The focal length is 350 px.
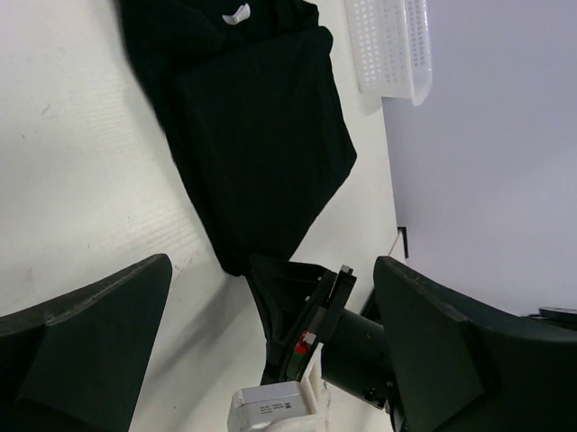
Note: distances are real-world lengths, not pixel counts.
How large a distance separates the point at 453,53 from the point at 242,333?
2.518 ft

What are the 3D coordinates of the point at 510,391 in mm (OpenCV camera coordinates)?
(40, 30, 61)

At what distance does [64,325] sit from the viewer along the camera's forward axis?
79 millimetres

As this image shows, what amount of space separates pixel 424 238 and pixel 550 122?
392 mm

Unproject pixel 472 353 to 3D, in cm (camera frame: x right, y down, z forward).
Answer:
(3.9, 2.7, 7.1)

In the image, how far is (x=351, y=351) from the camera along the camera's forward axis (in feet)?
0.82

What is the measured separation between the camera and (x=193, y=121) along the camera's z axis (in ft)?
0.90

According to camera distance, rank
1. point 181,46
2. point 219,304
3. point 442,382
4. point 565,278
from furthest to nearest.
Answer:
1. point 565,278
2. point 219,304
3. point 181,46
4. point 442,382

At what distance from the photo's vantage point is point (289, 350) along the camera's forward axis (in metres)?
0.24

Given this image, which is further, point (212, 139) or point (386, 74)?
point (386, 74)

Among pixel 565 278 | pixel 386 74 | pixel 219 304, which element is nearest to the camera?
pixel 219 304

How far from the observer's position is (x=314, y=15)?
0.44 m

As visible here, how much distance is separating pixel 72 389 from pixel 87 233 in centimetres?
16.0

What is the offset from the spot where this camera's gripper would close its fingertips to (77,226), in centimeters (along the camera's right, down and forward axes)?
(-12.2, -1.4, 6.6)

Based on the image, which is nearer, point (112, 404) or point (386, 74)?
point (112, 404)

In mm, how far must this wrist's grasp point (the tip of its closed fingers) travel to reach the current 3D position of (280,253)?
233

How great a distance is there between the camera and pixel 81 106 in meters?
0.22

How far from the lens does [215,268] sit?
32.3 cm

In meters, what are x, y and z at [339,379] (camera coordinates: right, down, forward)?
(0.040, 0.115, 0.255)

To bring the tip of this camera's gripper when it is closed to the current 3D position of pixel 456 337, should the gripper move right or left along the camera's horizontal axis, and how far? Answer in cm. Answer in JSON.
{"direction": "right", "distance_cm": 4.4}

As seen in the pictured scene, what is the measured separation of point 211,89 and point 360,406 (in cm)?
60.6

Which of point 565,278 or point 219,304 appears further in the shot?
point 565,278

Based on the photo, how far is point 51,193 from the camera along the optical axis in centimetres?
20.3

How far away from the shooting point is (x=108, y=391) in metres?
0.10

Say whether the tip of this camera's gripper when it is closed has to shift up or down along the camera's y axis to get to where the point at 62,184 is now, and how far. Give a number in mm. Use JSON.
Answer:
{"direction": "up", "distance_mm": 39}

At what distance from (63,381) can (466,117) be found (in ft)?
3.01

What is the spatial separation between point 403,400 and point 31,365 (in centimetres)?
10.4
